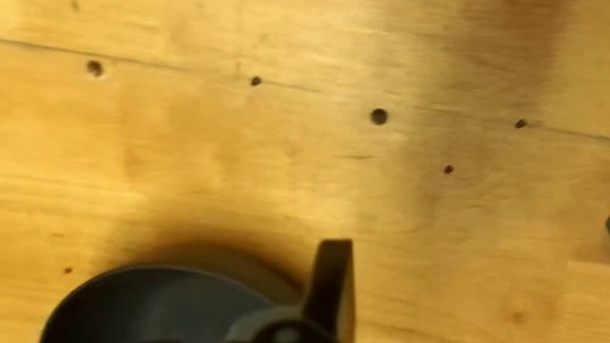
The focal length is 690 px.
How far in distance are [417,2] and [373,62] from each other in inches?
1.52

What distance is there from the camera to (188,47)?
0.401m

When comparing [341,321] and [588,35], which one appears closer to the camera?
[341,321]

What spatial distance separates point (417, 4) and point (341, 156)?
0.093 metres

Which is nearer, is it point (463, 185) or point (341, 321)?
point (341, 321)

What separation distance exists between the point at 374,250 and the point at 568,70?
0.497ft

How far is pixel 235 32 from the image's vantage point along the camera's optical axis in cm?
39.1

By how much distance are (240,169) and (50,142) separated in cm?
11.4

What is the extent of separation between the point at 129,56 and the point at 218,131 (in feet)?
0.201

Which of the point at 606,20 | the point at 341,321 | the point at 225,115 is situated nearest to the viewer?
the point at 341,321

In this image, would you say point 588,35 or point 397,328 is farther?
point 397,328

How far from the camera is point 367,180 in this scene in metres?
0.399

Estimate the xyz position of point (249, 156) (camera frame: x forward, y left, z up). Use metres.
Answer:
(0.413, 0.031, 0.008)

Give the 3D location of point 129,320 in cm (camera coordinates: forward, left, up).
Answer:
(45.6, 10.9, -9.5)

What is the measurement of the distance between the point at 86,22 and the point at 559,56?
0.255 metres

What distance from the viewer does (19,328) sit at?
500 millimetres

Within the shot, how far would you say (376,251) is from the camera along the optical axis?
1.355 feet

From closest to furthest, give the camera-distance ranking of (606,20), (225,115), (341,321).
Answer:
(341,321) < (606,20) < (225,115)

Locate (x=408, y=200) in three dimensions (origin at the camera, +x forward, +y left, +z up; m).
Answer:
(0.397, -0.060, -0.016)

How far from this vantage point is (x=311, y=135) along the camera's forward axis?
39.9cm

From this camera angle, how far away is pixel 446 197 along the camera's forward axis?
391 mm

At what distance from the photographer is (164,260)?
0.412 metres

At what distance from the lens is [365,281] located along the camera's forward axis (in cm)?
42.2
